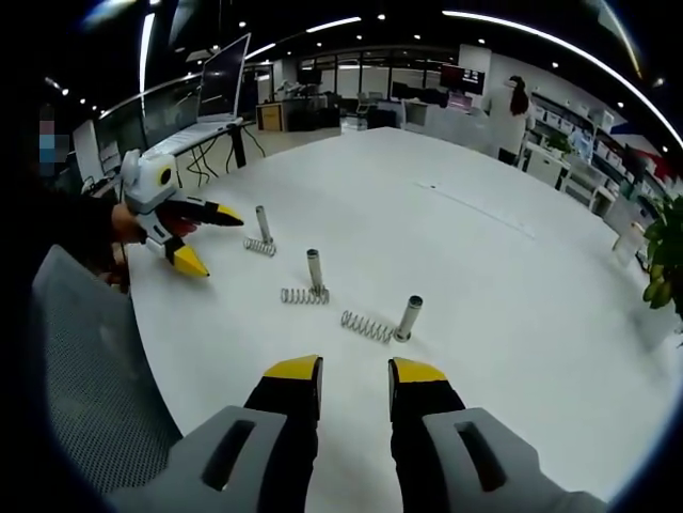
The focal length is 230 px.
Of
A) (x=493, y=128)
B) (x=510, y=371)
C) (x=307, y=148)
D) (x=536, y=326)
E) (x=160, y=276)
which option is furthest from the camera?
(x=493, y=128)

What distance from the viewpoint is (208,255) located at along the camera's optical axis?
291 millimetres

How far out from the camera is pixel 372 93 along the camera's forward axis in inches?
169.74

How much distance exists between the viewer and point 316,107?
169.46 inches

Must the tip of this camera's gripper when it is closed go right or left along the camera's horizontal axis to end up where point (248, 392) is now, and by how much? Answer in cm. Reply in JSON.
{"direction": "left", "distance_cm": 9.6}

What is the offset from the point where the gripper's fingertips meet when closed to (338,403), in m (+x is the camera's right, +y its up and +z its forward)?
(-0.014, -0.057, 0.037)

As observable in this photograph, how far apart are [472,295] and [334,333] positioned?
0.560 ft

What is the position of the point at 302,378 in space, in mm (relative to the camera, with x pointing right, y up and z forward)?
(-20, -48, 82)

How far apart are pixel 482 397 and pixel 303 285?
0.745ft

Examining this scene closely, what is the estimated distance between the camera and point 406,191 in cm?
43.9

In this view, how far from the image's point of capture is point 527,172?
6.163 feet

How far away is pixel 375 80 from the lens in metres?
4.289

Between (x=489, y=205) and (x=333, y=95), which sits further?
(x=333, y=95)

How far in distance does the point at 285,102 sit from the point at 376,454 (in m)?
5.324

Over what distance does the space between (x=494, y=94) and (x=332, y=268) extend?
247.0 cm

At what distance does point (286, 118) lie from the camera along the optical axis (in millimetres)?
4065

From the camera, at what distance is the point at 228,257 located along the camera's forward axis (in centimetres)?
28.9

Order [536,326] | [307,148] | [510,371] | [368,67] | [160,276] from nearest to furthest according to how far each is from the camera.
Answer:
[510,371]
[536,326]
[160,276]
[307,148]
[368,67]

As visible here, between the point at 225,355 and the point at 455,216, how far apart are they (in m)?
0.409

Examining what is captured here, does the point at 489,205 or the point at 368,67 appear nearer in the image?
the point at 489,205

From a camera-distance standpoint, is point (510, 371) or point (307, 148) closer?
point (510, 371)

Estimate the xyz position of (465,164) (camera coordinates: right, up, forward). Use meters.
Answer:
(0.385, 0.325, 0.639)

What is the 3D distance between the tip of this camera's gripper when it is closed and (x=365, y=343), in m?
0.083

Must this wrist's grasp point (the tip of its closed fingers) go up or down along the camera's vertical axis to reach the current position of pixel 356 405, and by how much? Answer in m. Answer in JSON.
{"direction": "down", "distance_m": 0.059}

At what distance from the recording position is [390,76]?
4.064 metres

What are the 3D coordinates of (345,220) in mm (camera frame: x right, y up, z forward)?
(-9, 64, 355)

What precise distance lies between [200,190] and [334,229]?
40.7 cm
